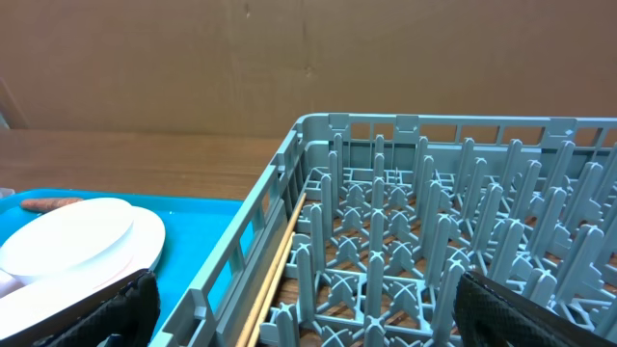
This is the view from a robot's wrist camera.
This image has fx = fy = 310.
What forward distance along the tool axis separates the fingertips from the wooden stick at pixel <273, 275> (mm)? Answer in JSON. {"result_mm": 157}
How far must I push the gripper forward so the fingertips line up with the dish rack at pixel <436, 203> (mm)? Answer in JSON. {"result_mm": 189}
The dish rack, left or right of the fingertips, and how much (mm)? Answer in JSON. Count right as positive. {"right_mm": 124}
right of the claw: the wooden stick at pixel <273, 275>? Answer in JSON. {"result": false}
